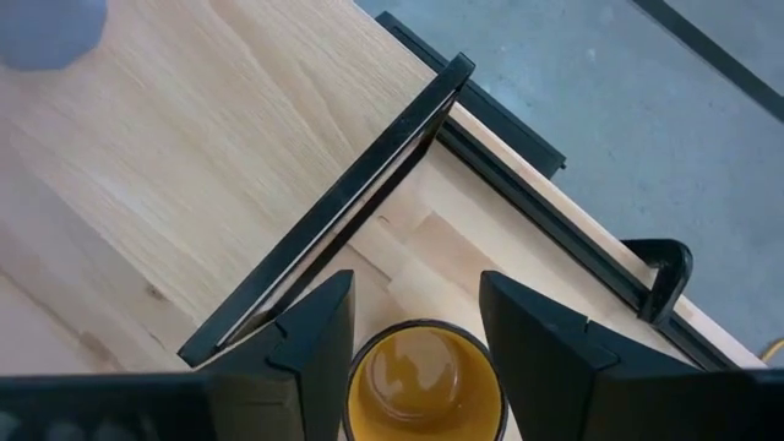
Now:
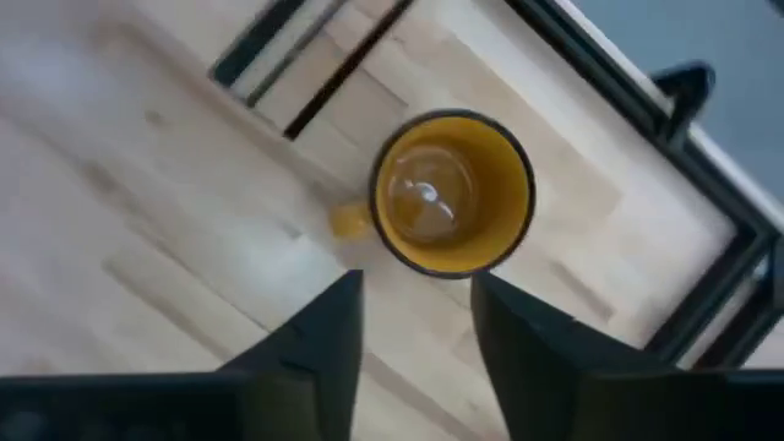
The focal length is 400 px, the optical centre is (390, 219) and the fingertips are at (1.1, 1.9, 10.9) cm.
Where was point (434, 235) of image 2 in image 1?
[420, 415]
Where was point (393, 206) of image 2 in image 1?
[379, 376]
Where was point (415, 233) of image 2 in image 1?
[398, 413]
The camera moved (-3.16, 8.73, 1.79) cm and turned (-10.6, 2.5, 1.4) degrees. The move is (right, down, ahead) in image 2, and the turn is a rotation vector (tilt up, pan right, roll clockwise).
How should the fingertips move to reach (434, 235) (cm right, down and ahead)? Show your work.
Match in image 1: (420, 415)
Lens distortion: small
With the camera's turn undone = (420, 415) rotated by (10.6, -2.5, -1.4) degrees = (405, 329)
Parallax in y = 329 − 235 = 94 px
Pixels from centre = 329 − 219 = 110 px
Depth = (focal length × move down − pixels from centre × move ahead) / parallax = (400 × 8.73 − 110 × 1.79) / 94 = (3492 − 196.9) / 94 = 3295.1 / 94 = 35.1 cm
Right of the camera = (x − centre x) × depth / focal length = (434 − 390) × 35.1 / 400 = 3.9 cm
Down from the camera = (y − centre y) × depth / focal length = (235 − 219) × 35.1 / 400 = 1.4 cm
Offset = (right, down, depth) − fingertips = (3.9, 1.4, 35.1) − (1.1, 1.9, 10.9) = (2.8, -0.5, 24.2) cm
Is that point where the fingertips would close? no
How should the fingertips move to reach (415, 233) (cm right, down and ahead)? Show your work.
Match in image 1: (398, 413)
Lens distortion: small
With the camera's turn undone = (398, 413) rotated by (10.6, -2.5, -1.4) degrees = (384, 328)
Parallax in y = 328 − 233 = 95 px
Pixels from centre = 328 − 219 = 109 px
Depth = (focal length × move down − pixels from centre × move ahead) / parallax = (400 × 8.73 − 109 × 1.79) / 95 = (3492 − 195.11) / 95 = 3296.89 / 95 = 34.7 cm
Right of the camera = (x − centre x) × depth / focal length = (415 − 390) × 34.7 / 400 = 2.2 cm
Down from the camera = (y − centre y) × depth / focal length = (233 − 219) × 34.7 / 400 = 1.2 cm
Offset = (right, down, depth) − fingertips = (2.2, 1.2, 34.7) − (1.1, 1.9, 10.9) = (1.1, -0.7, 23.8) cm
Is that point where the fingertips would close? no
